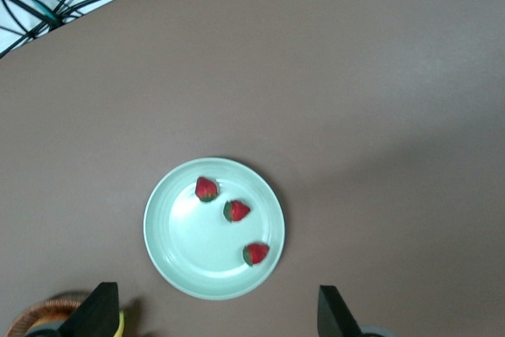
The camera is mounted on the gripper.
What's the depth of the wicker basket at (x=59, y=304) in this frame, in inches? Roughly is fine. Roughly 19 in
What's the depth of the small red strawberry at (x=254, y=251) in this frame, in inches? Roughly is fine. Roughly 18 in
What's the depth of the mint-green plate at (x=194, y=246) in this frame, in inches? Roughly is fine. Roughly 19 in
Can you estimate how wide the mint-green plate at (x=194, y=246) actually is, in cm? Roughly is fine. Roughly 20 cm
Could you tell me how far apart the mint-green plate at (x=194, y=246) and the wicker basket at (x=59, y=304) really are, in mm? Roughly 215 mm
